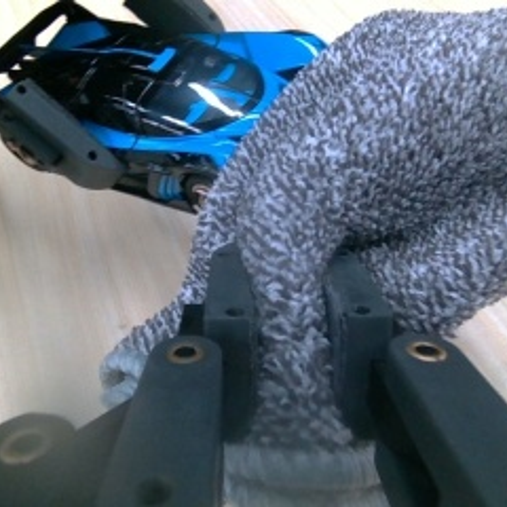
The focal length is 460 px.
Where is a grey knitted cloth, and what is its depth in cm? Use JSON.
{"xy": [459, 151], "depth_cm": 8.7}
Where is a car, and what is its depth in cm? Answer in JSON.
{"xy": [167, 96], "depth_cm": 14.7}
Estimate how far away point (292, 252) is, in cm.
8.8
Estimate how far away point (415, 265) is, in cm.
9.2
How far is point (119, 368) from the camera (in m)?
0.10
